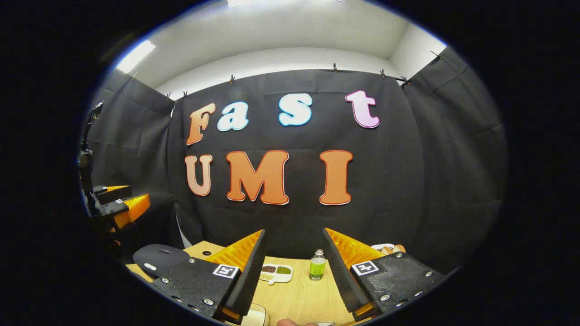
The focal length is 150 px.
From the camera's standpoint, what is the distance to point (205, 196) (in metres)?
0.788

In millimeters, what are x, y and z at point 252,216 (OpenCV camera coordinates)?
(-220, 322, 747)

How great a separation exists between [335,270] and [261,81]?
1.041 m

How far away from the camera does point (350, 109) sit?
722 mm

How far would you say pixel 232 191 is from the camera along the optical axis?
0.754 metres

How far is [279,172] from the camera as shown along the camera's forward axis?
731 mm

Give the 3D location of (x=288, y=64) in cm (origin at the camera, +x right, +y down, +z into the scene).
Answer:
(-2.3, -101.9, 97.7)

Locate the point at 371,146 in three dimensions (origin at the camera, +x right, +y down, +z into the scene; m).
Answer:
(0.429, -0.122, 0.689)

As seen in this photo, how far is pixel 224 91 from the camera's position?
80.6cm

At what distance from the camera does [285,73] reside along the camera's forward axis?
790mm

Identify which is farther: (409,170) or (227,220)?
(227,220)

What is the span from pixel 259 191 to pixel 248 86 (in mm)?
757

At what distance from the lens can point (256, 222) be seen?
74.3cm

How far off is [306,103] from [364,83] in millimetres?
464

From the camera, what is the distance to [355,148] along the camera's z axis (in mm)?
700

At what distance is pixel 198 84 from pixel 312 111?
4.209ft

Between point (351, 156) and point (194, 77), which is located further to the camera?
point (194, 77)

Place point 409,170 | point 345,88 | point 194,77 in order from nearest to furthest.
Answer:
point 409,170 < point 345,88 < point 194,77

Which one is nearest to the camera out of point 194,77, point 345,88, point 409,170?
point 409,170

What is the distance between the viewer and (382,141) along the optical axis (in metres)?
0.683

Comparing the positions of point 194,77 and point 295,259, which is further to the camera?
point 194,77

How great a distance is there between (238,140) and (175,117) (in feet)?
2.499

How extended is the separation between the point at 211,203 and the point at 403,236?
123.1 centimetres
